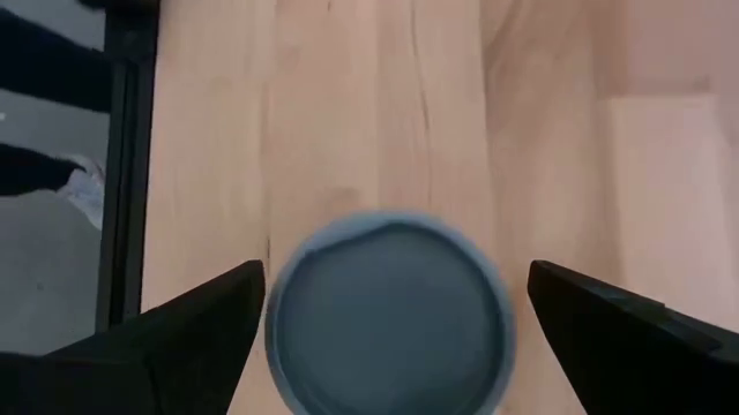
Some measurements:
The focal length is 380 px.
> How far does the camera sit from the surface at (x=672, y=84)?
About 15.6 cm from the camera.
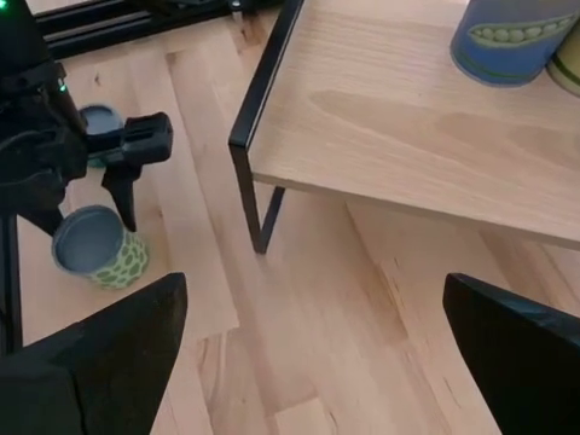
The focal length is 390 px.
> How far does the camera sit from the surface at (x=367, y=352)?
About 34.3 cm from the camera.
